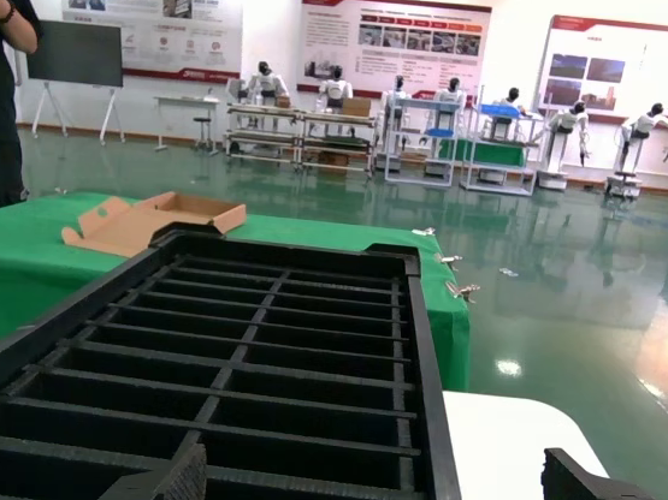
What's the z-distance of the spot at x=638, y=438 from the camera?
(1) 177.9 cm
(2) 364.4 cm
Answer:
1
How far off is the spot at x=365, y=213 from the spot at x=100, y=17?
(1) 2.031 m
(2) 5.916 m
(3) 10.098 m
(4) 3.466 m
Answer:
2
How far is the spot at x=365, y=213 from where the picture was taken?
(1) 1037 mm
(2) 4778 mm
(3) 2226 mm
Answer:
2
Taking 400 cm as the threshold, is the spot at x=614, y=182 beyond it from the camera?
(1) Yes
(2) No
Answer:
1
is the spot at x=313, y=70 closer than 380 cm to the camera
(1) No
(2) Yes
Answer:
1
